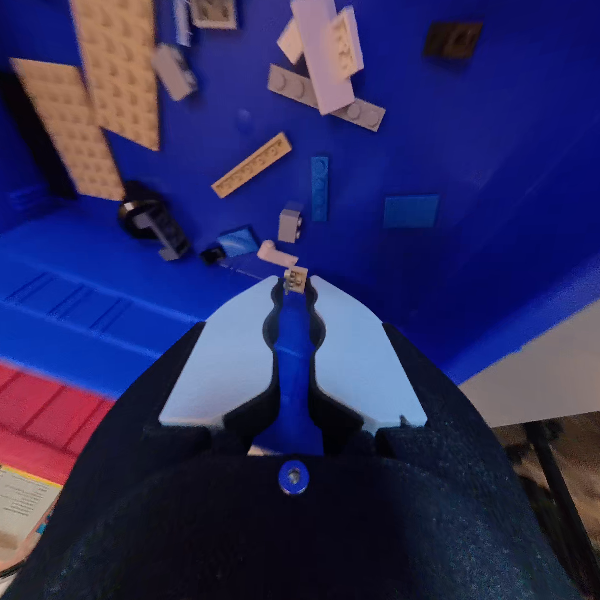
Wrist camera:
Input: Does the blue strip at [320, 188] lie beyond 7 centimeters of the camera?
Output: Yep
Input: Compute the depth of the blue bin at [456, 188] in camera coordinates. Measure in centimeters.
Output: 12.1 centimeters or so.
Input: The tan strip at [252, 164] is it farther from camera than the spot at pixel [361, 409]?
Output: Yep
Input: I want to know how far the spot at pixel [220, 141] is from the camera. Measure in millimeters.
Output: 129 millimeters, roughly.
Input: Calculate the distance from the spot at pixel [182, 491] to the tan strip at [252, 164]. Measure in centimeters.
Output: It comes to 13.1 centimeters.
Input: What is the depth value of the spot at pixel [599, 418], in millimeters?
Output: The spot at pixel [599, 418] sits about 1287 millimeters away.
